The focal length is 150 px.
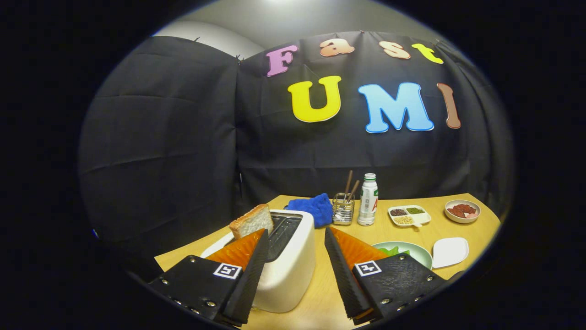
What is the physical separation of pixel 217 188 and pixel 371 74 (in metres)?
1.236

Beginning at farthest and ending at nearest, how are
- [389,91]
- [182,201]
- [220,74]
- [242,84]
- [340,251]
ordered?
[242,84] > [220,74] > [182,201] > [389,91] > [340,251]

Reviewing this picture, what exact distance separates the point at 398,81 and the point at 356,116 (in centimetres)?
35.9

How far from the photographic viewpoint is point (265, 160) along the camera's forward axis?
953 mm

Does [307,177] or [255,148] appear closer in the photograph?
[307,177]

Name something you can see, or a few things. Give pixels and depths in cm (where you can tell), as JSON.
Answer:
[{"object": "wooden table", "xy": [320, 293]}, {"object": "white toaster", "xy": [288, 256], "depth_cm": 15.5}, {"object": "small white dish", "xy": [451, 252]}, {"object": "white bottle", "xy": [368, 200], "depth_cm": 44.6}, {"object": "blue cloth", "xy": [313, 208], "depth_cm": 52.7}, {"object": "pale green plate", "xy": [419, 252]}]

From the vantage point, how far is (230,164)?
1.002 metres

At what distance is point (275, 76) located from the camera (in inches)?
32.23

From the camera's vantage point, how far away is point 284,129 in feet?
2.803

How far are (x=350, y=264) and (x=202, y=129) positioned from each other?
3.275 feet

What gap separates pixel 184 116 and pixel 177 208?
0.610m

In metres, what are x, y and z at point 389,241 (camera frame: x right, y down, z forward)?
(0.241, 0.214, 0.299)

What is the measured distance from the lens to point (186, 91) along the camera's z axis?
0.580 meters

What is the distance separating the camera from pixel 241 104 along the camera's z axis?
93.6 cm

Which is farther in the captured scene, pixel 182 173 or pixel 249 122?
pixel 249 122

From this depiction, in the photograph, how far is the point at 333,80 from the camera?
0.675 metres

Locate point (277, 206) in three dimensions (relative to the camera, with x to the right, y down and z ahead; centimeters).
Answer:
(-10.0, 20.3, 71.5)

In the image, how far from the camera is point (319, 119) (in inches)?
29.77
